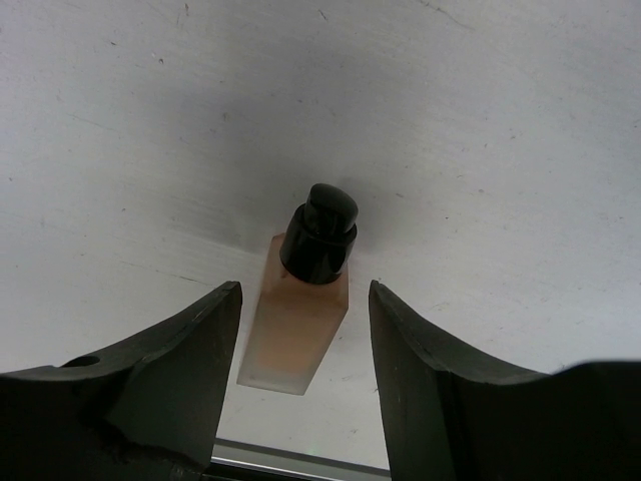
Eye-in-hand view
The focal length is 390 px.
Not the pixel distance, the real one: how far is the table at pixel (481,130) from the beige bottle at pixel (300,321)?
A: 17.3 cm
B: 4.5 cm
C: 8.9 cm
C: 8.9 cm
Not the pixel distance, the real one: how far is pixel (580,294) from pixel (105,334)?
A: 23.3 cm
B: 7.7 cm
C: 13.4 cm
A: 23.3 cm
Not the pixel distance, the real one: how far is pixel (530,152) from pixel (150,382)?
A: 13.0 cm
B: 20.7 cm
A: 13.0 cm
Not the pixel distance, the real one: how far is pixel (3,219) from pixel (503,201)?
A: 59.1 cm
B: 11.3 cm
C: 19.6 cm
D: 34.0 cm
C: 19.6 cm
what depth is the table at pixel (481,130) at
A: 12.6 cm
B: 5.8 cm
A: 12.6 cm
I'd like to know which is nearer the camera: pixel (150,382) or pixel (3,219).
A: pixel (3,219)
B: pixel (150,382)
B: pixel (150,382)
Which is further into the scene, pixel (105,334) or the beige bottle at pixel (300,321)?
A: pixel (105,334)
B: the beige bottle at pixel (300,321)
A: pixel (105,334)
